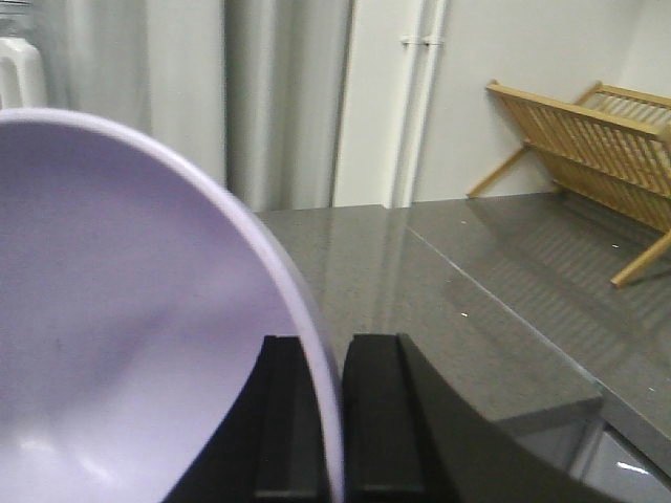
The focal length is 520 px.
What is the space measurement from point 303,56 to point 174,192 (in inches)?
36.71

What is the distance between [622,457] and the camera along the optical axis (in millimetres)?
611

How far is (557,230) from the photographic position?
42.84 inches

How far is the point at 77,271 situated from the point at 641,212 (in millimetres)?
1115

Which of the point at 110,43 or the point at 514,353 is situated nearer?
the point at 514,353

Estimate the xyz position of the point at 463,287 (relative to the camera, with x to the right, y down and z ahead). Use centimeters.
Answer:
(21.5, 8.7, 86.5)

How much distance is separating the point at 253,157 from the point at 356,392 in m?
0.960

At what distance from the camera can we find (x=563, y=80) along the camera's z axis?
3.917 ft

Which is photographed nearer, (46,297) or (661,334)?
(46,297)

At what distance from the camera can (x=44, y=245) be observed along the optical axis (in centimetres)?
15.0

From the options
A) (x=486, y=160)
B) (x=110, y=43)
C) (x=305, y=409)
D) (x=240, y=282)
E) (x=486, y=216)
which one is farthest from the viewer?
(x=486, y=160)

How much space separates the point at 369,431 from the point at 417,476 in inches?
0.46

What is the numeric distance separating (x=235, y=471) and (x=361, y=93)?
40.09 inches

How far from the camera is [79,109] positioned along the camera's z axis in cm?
88.0

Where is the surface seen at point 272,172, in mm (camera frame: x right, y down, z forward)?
(-129, -130, 1065)

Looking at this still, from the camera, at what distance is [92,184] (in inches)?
5.43

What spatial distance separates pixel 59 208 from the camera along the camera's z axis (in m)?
0.144

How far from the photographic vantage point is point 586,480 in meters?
0.600

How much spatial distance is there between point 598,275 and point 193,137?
76.8cm

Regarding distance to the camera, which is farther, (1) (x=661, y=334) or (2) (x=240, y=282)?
(1) (x=661, y=334)

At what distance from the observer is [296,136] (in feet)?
3.497

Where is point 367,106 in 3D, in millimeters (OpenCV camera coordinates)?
(66, -263, 1053)

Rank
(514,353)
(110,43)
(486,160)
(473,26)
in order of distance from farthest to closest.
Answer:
(486,160) → (473,26) → (110,43) → (514,353)
